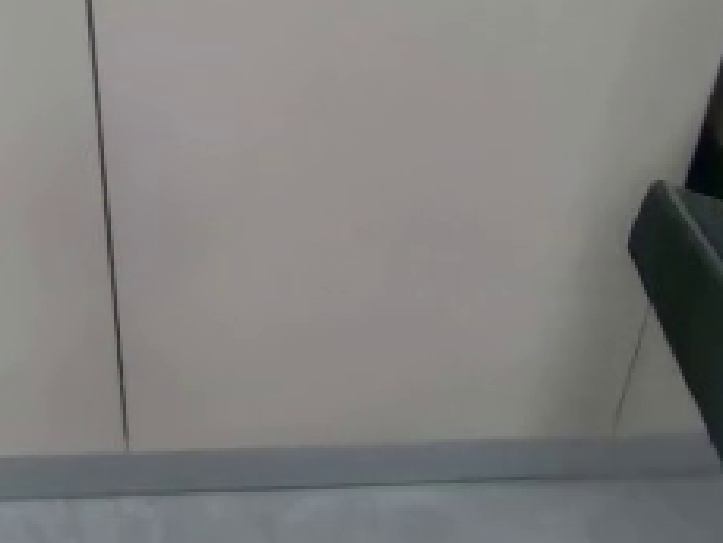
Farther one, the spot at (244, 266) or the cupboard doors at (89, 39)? It would be the spot at (244, 266).
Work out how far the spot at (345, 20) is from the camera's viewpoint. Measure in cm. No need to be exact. Around 65 centimeters.
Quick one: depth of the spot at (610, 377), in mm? Approximately 898 millimeters.
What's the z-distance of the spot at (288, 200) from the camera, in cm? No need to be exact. It's 73 centimeters away.
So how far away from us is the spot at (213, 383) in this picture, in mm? It's about 829 millimeters away.
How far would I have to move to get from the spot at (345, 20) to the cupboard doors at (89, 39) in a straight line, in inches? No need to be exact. Best guess: 6 inches.
